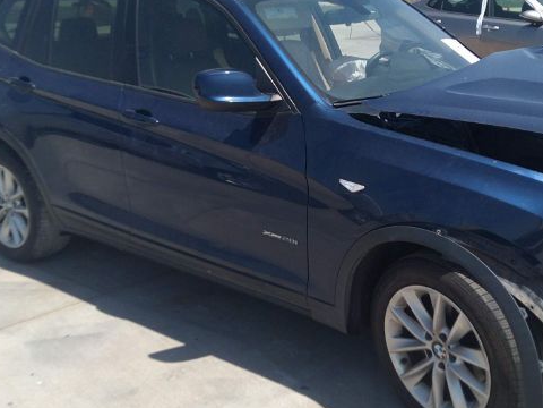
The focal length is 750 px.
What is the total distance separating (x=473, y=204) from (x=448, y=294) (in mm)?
375

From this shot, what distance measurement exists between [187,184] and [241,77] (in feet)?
2.29

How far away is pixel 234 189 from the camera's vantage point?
354 cm

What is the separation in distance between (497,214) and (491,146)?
0.56 metres

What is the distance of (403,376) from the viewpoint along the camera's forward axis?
10.5 ft

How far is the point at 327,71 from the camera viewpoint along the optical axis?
3.54 meters

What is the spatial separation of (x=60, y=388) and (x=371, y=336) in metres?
1.50

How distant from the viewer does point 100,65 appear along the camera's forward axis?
420 cm

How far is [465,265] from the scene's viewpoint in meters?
2.77

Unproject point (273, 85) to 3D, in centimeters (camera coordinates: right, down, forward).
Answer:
(1, -54, 341)

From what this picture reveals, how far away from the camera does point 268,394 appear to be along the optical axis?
350 centimetres

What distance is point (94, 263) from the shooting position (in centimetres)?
507

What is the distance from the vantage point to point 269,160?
3.38 m

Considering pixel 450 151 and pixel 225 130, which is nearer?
pixel 450 151

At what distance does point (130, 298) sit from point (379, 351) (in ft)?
5.92

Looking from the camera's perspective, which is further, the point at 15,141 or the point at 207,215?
the point at 15,141

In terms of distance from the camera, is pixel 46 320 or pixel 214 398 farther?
pixel 46 320

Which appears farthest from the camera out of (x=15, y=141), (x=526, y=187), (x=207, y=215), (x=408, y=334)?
(x=15, y=141)

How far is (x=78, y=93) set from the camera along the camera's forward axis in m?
4.24

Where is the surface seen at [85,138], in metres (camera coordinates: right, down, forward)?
(-1.02, -0.36, 4.23)

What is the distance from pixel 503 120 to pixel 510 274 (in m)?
0.62

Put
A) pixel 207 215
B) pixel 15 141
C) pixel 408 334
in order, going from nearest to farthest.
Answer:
pixel 408 334 → pixel 207 215 → pixel 15 141

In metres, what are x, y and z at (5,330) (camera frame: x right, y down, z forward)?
(-1.43, 0.68, 4.22)
